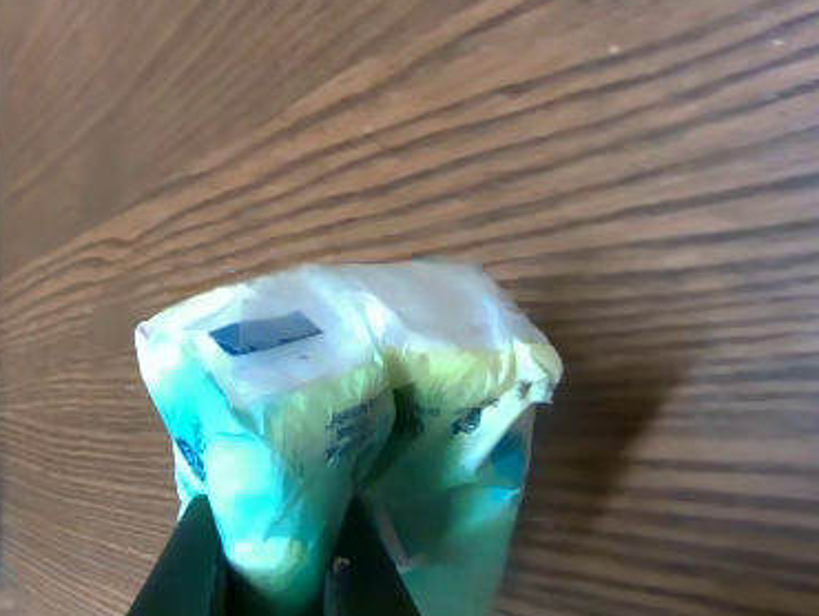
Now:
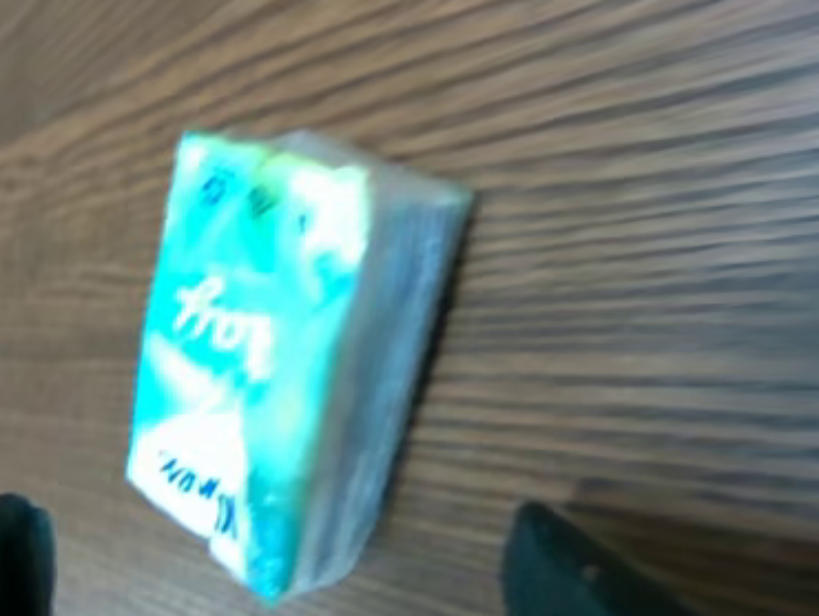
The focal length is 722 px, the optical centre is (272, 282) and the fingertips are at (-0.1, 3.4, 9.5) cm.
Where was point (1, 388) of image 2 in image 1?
[85, 457]
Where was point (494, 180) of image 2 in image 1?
[559, 268]
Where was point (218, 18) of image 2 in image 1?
[292, 113]
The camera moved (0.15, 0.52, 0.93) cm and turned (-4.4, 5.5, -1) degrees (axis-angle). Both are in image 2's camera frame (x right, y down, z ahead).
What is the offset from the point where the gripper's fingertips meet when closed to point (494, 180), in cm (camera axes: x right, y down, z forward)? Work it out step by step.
Same point in image 1: (559, 268)
Lens distortion: small
Without the rotation = (559, 268) rotated by (4.4, -5.5, 1) degrees = (483, 218)
Disparity in y = 218 − 180 = 38 px
Pixels from centre = 218 − 282 = -64 px
Depth = (focal length × move down − pixels from centre × move ahead) / disparity = (722 × 0.52 − (-64) × 0.93) / 38 = (375.44 − (-59.52)) / 38 = 434.96 / 38 = 11.4 cm
Right of the camera = (x − centre x) × depth / focal length = (494 − 272) × 11.4 / 722 = 3.5 cm
Down from the camera = (y − centre y) × depth / focal length = (180 − 282) × 11.4 / 722 = -1.6 cm
Offset = (right, down, depth) − fingertips = (3.5, -1.6, 11.4) − (-0.1, 3.4, 9.5) = (3.6, -5.0, 1.9) cm
Would the fingertips close on that exact spot? no
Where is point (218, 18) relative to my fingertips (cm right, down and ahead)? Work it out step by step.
Same point in image 1: (292, 113)
Lens distortion: small
Without the rotation = (292, 113) rotated by (4.4, -5.5, 1) degrees = (226, 53)
Disparity in y = 53 − 18 = 35 px
Pixels from centre = 53 − 282 = -229 px
Depth = (focal length × move down − pixels from centre × move ahead) / disparity = (722 × 0.52 − (-229) × 0.93) / 35 = (375.44 − (-212.97)) / 35 = 588.41 / 35 = 16.8 cm
Right of the camera = (x − centre x) × depth / focal length = (218 − 272) × 16.8 / 722 = -1.3 cm
Down from the camera = (y − centre y) × depth / focal length = (18 − 282) × 16.8 / 722 = -6.1 cm
Offset = (right, down, depth) − fingertips = (-1.3, -6.1, 16.8) − (-0.1, 3.4, 9.5) = (-1.2, -9.5, 7.3) cm
Would the fingertips close on that exact spot? no
